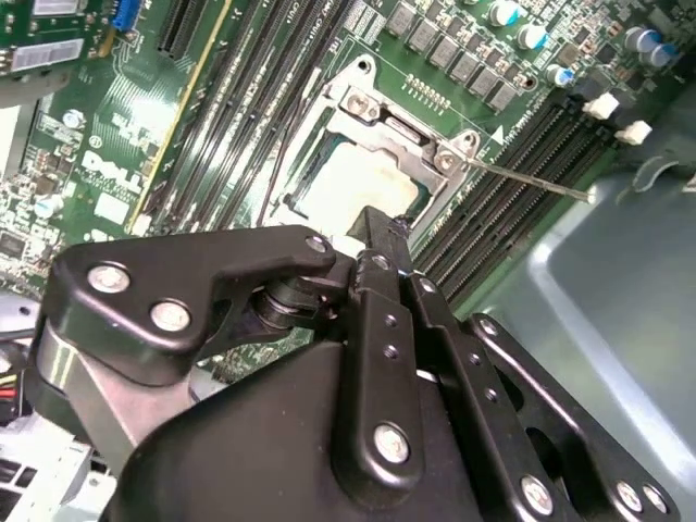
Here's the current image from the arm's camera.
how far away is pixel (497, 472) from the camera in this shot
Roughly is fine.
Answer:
around 7 centimeters
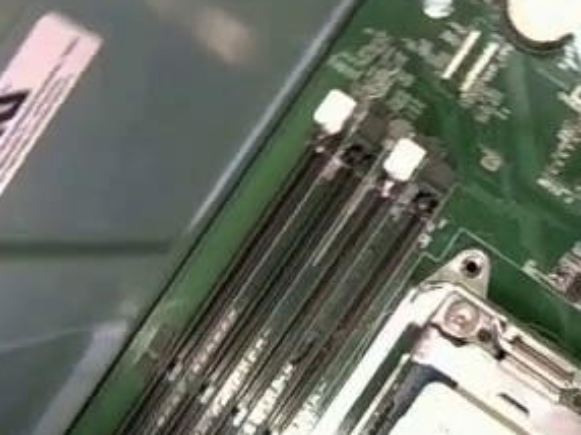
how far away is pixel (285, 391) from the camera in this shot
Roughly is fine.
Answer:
around 21 centimeters
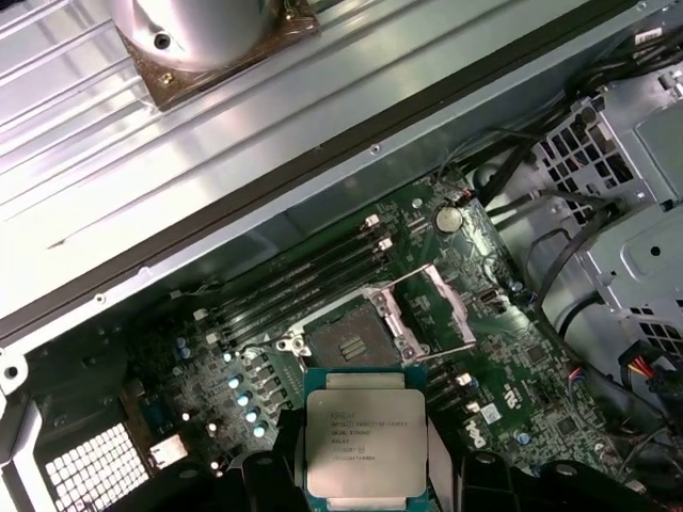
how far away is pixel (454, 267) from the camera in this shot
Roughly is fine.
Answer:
around 33 centimeters
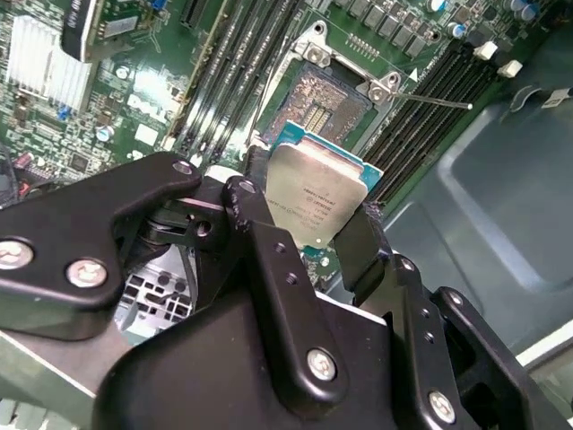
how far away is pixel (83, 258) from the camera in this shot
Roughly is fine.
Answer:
around 6 centimeters
